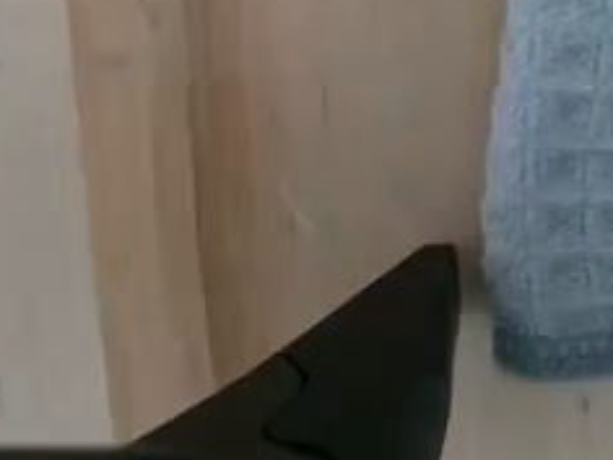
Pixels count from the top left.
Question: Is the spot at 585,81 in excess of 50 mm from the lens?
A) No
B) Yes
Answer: B) Yes

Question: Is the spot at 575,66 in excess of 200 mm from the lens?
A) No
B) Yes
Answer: A) No

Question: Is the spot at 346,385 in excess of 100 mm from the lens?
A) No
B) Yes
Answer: A) No

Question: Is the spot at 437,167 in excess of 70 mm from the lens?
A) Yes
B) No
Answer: A) Yes

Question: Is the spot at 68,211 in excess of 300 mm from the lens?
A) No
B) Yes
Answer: A) No

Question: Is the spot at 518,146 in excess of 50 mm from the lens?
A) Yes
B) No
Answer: A) Yes

